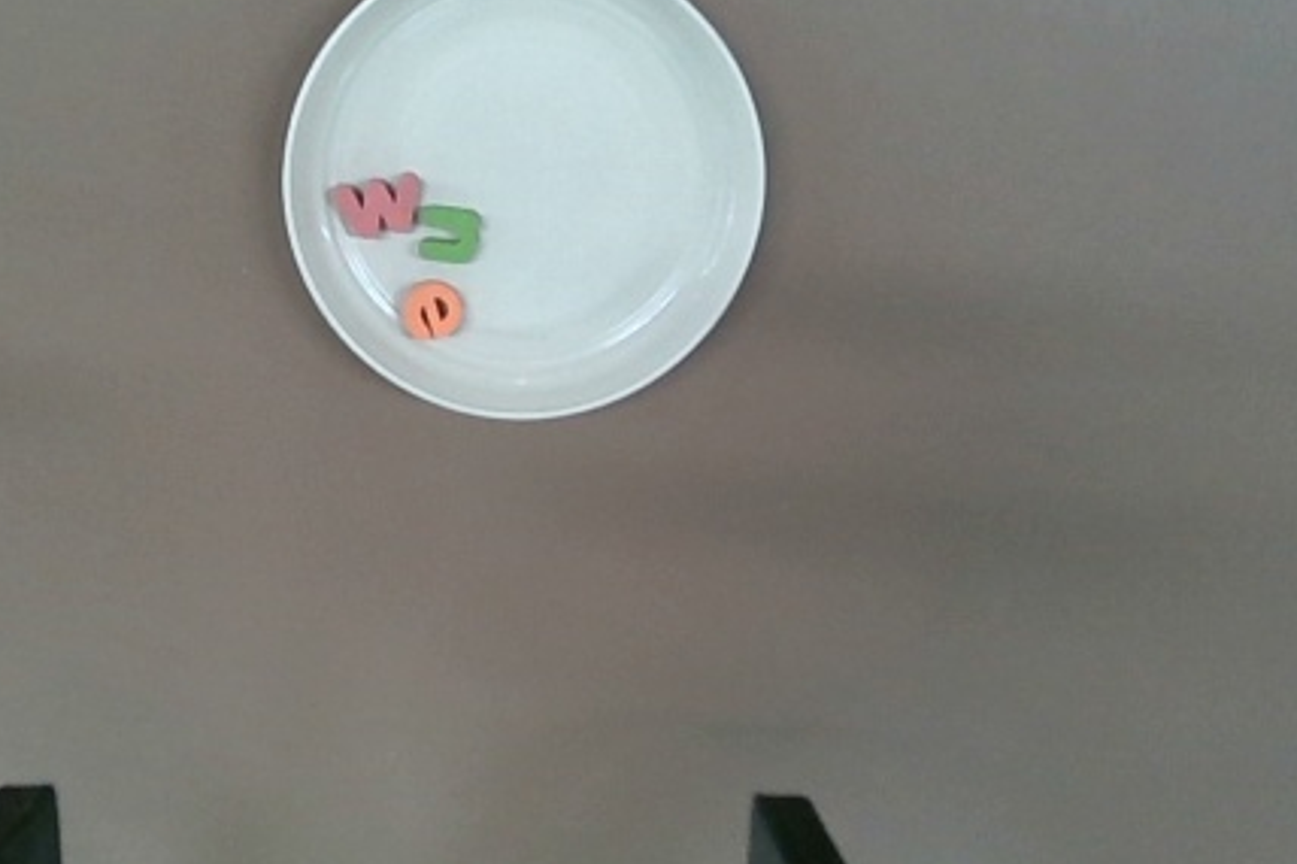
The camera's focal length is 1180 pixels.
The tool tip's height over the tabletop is 14.7 inches.
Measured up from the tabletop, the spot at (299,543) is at 0.0 inches.
